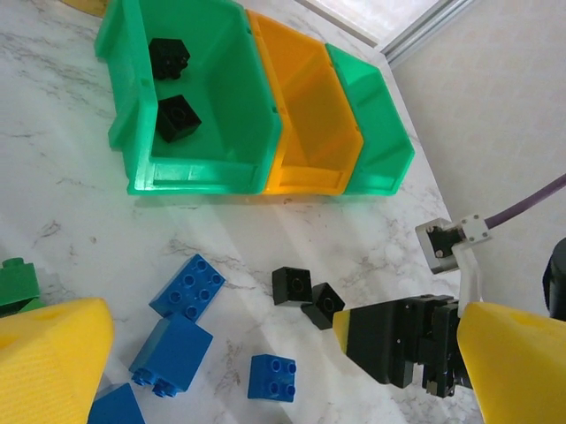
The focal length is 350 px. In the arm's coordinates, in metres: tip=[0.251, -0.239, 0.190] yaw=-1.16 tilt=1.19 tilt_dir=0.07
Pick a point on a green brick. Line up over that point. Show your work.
Green brick: at (18, 281)
Where the gripper would land: (102, 371)
Gap right in the picture ≈ -0.060 m
Gap up in the picture ≈ 0.036 m
Picture right, in the arm's axes = (cos(yaw), sin(yaw)) = (cos(-1.16), sin(-1.16)) = (0.399, -0.917)
Picture up, in the arm's axes = (-sin(yaw), cos(yaw)) = (0.917, 0.399)
Move = gap right × picture right + gap up × picture up = -0.060 × (0.399, -0.917) + 0.036 × (0.917, 0.399) = (0.009, 0.069) m
Goal = tip + move = (0.251, -0.239) + (0.009, 0.069) = (0.260, -0.170) m
Length of the move = √(0.009² + 0.069²) = 0.070 m
Lined up already (within 0.02 m)? 0.070 ≥ 0.02, so no
